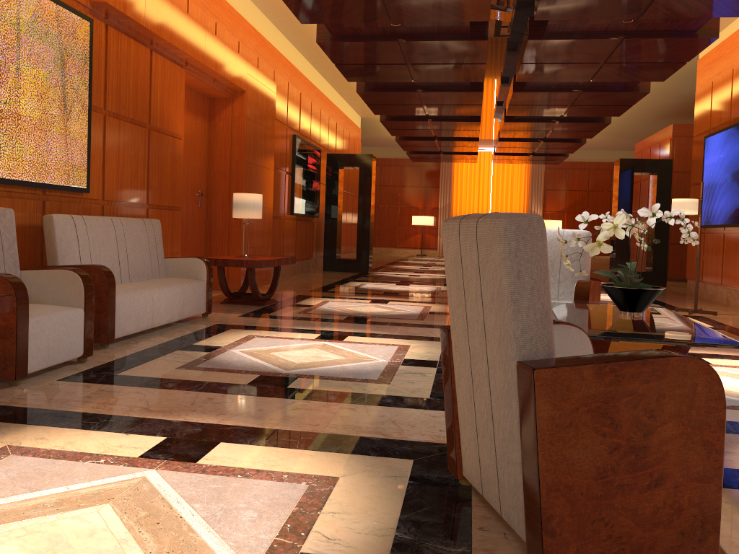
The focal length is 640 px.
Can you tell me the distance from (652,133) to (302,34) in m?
13.1

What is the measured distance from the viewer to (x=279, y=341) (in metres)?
5.04

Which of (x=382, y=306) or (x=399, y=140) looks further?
(x=399, y=140)

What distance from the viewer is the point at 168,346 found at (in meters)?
4.67

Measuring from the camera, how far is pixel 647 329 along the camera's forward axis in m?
2.95

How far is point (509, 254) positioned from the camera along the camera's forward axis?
1.68 metres

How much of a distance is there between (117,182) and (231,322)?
65.9 inches

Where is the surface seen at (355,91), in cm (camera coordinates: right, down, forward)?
(-33, -379, 1512)

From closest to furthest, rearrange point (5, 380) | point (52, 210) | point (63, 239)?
1. point (5, 380)
2. point (63, 239)
3. point (52, 210)

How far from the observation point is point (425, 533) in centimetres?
192

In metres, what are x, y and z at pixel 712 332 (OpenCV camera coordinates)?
(1.56, 0.37, 2.90)

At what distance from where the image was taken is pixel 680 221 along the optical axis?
3.54 m

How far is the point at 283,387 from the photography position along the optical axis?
3611 mm

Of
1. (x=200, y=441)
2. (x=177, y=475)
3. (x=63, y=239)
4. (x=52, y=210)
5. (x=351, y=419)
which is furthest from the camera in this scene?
(x=52, y=210)

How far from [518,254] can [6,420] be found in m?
2.43

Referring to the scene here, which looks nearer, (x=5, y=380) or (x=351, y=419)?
(x=351, y=419)

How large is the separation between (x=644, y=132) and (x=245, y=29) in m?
14.5

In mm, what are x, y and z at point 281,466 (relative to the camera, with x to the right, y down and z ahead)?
(-330, 810, 2410)

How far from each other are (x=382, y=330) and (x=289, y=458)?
3.35m

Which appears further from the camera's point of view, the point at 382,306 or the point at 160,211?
the point at 382,306

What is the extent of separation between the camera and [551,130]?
47.7 feet

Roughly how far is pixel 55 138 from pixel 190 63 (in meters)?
2.74

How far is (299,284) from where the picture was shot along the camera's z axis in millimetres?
10175
